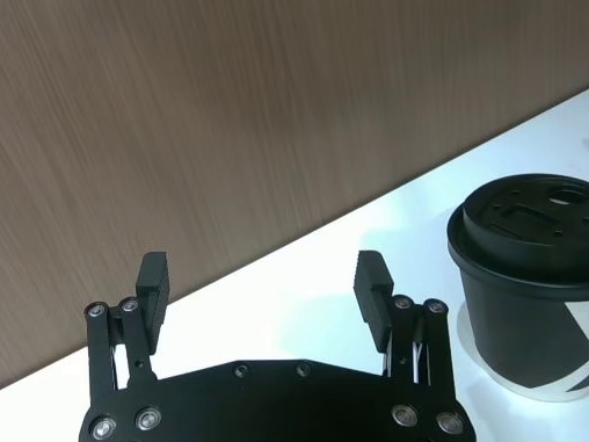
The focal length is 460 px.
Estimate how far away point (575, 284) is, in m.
0.201
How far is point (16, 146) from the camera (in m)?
0.327
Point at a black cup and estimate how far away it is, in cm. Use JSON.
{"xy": [533, 237], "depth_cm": 21.7}
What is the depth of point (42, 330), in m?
0.375
